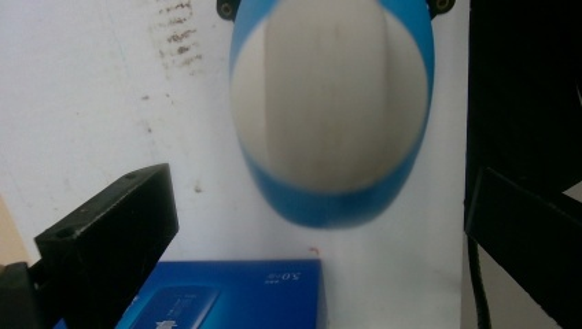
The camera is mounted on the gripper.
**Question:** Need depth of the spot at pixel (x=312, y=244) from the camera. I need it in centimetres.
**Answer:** Relative to the camera, the spot at pixel (x=312, y=244) sits at a depth of 30.9 cm.

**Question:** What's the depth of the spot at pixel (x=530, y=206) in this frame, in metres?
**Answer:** Seen from the camera, the spot at pixel (x=530, y=206) lies at a depth of 0.072 m.

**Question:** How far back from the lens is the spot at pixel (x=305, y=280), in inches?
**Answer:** The spot at pixel (x=305, y=280) lies at roughly 11.1 in from the camera.

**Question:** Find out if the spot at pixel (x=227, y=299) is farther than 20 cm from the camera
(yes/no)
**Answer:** yes

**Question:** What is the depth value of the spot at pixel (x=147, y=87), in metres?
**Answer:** The spot at pixel (x=147, y=87) sits 0.282 m from the camera.

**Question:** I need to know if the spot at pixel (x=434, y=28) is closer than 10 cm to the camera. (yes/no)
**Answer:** no

